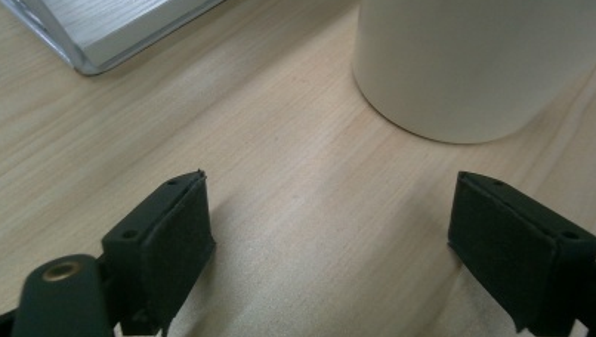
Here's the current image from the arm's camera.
Of the point at (324, 158) and the point at (231, 55), the one farther from the camera is the point at (231, 55).
Comparing the point at (349, 200) with the point at (302, 334), the nearer to the camera is the point at (302, 334).
The distance between the camera and the point at (263, 321) comes out to 9.4 cm.
Relative to the camera, the point at (428, 110) sits at a depth of 11.2 cm.
From the viewpoint of this photo, the point at (441, 303) is 9.6 cm away.
